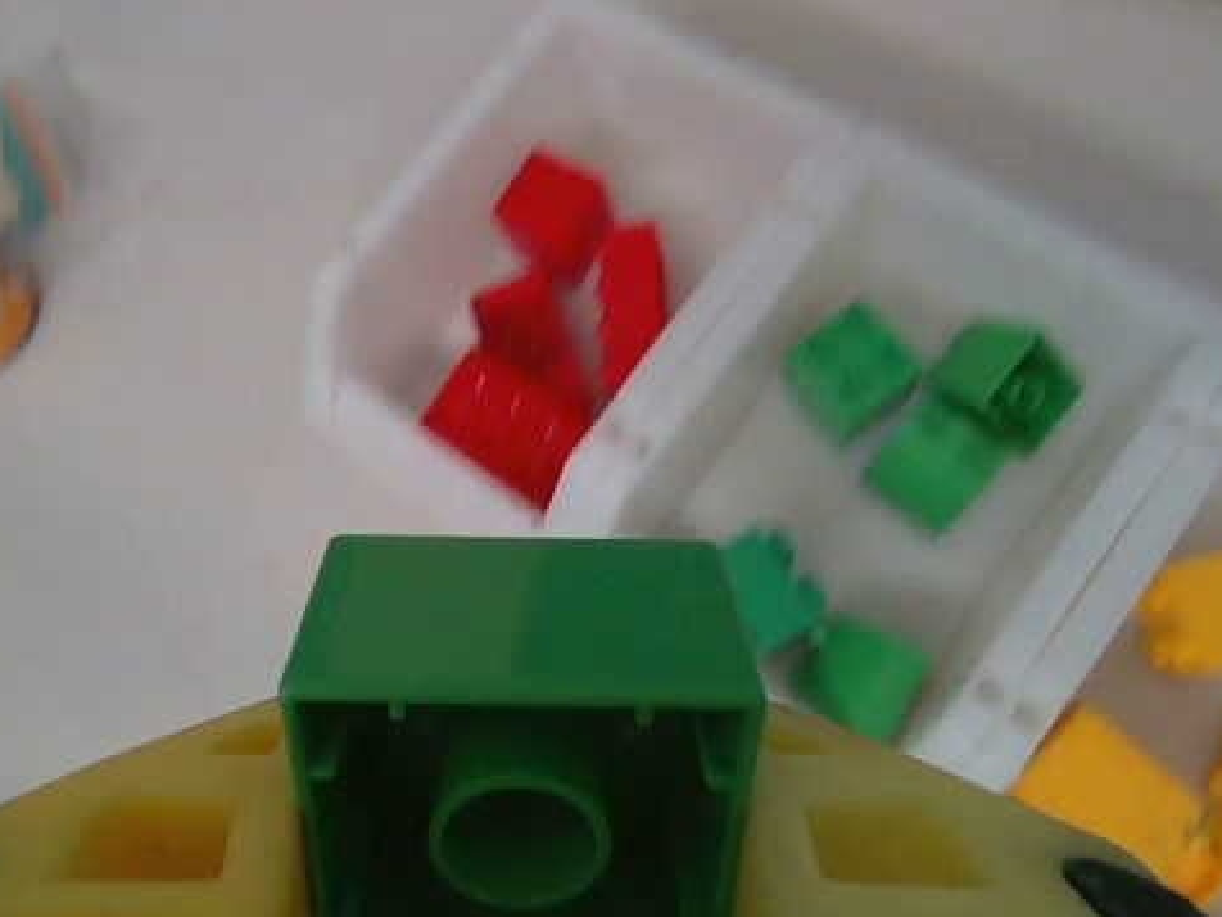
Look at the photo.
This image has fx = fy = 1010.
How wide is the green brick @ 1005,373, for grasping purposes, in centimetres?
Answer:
around 4 cm
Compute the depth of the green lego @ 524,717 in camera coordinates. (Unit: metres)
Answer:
around 0.07 m
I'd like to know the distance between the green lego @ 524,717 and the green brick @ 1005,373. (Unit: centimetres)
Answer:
around 30 cm
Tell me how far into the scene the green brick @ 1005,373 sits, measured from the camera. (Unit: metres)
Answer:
around 0.32 m
